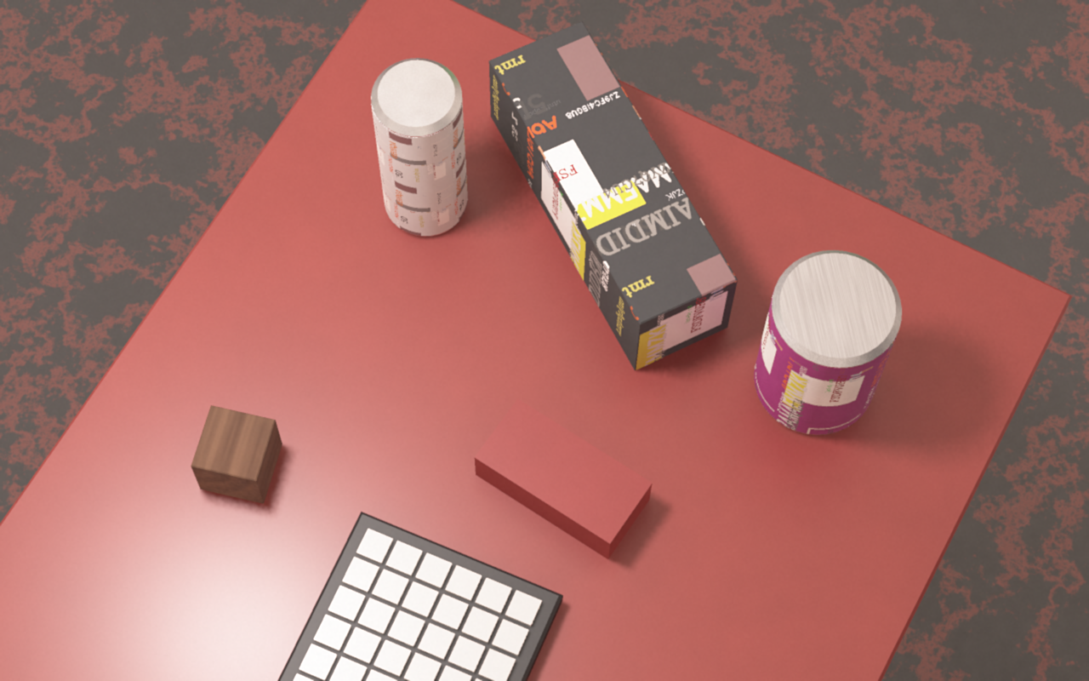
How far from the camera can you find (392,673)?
3.881ft

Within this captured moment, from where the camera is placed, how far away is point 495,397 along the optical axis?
1.270 metres

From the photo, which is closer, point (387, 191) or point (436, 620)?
point (436, 620)

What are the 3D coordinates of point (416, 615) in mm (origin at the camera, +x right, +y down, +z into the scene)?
(-74, 159, 1198)

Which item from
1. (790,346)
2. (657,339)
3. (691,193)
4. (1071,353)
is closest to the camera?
(790,346)

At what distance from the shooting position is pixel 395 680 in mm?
1179

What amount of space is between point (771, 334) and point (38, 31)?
4.474ft

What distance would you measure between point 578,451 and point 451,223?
0.591 feet

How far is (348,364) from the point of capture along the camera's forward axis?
50.33 inches

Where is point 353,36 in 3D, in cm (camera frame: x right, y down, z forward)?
(-12.7, -20.2, 137.7)

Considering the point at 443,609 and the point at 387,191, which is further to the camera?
the point at 387,191

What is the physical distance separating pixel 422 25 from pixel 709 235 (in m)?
0.272

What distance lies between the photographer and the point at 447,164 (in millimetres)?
1239

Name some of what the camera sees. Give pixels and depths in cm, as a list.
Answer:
- cube [236,454]: 121.1 cm

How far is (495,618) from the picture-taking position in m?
1.195

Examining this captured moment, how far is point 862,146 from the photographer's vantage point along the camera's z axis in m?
2.262

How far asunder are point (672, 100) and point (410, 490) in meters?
1.121

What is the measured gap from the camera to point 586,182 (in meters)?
1.254
